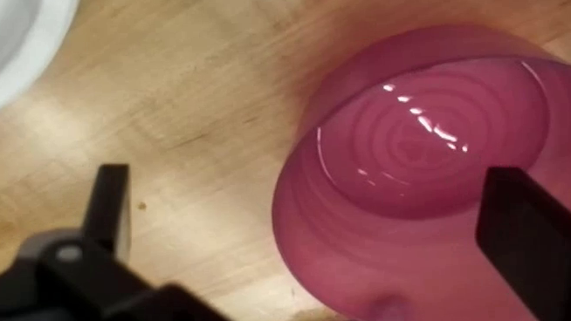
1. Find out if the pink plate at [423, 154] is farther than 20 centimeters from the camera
yes
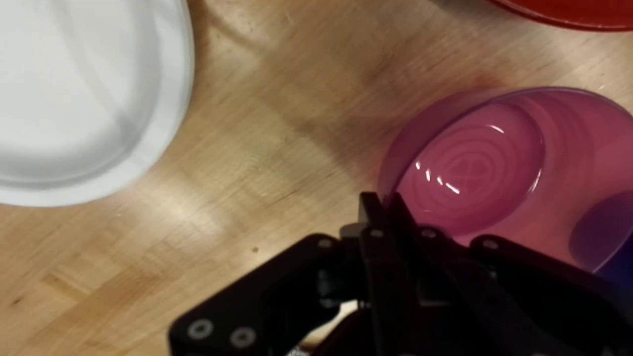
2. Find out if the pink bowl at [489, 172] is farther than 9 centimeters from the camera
yes
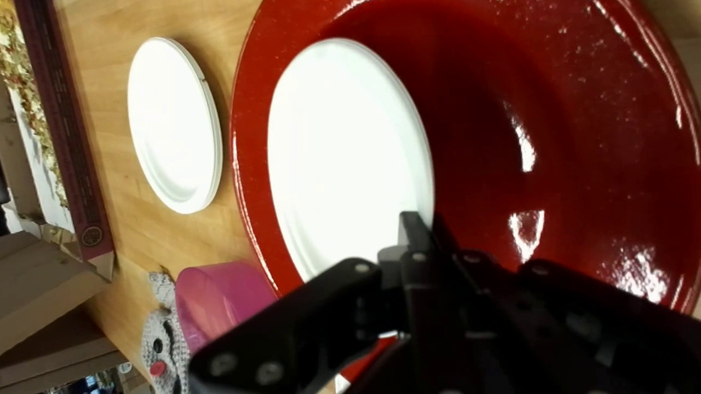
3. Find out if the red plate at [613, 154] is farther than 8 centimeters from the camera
yes
